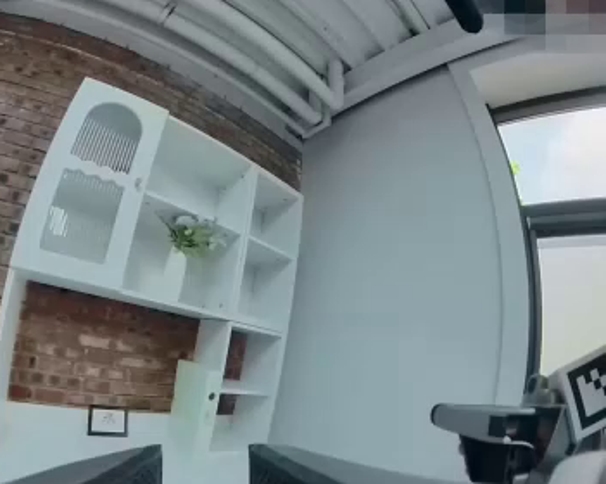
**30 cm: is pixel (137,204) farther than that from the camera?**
yes

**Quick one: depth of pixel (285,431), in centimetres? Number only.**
119.0

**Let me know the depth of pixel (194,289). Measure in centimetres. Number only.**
101.1

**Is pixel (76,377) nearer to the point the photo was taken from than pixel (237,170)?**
yes

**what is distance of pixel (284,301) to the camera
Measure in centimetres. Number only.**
113.2

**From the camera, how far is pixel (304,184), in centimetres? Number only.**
189.7

